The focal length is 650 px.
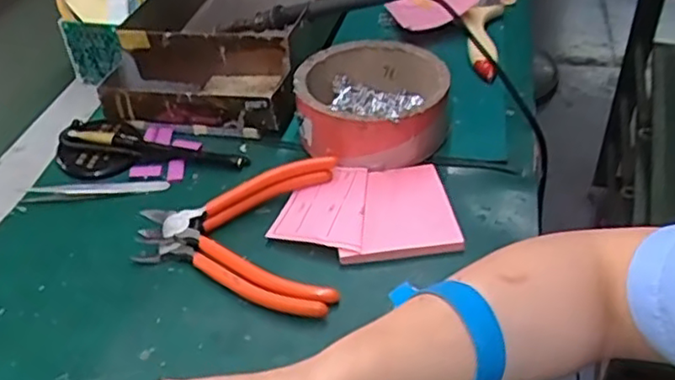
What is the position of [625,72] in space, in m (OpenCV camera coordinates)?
(0.576, -0.235, 1.302)

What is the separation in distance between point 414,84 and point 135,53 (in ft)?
0.81

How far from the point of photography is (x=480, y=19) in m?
0.66

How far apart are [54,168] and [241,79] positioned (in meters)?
0.17

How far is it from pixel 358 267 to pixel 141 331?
0.478 ft

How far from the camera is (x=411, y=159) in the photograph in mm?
512

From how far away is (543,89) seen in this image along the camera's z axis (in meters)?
2.43

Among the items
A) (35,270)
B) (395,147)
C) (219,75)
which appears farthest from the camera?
(219,75)

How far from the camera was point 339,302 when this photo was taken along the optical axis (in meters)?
0.42

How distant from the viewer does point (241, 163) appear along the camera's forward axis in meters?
0.52

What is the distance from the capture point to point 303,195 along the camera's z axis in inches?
19.31

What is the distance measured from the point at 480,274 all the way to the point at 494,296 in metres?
0.02

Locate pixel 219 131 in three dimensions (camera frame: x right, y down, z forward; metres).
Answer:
(-0.100, -0.049, 0.549)

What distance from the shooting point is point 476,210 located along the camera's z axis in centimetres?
47.6

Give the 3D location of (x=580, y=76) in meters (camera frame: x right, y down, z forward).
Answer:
(0.939, -0.439, 2.520)

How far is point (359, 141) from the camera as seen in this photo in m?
0.49

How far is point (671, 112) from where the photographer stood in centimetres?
112.7

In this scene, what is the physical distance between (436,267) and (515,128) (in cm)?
16.8

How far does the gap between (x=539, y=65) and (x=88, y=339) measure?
211.3 cm

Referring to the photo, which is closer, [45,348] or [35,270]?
[45,348]

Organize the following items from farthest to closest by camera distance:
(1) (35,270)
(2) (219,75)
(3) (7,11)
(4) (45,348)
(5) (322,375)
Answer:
(3) (7,11) > (2) (219,75) > (1) (35,270) > (4) (45,348) > (5) (322,375)

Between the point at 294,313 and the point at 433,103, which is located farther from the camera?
the point at 433,103

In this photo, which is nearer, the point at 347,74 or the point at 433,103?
the point at 433,103
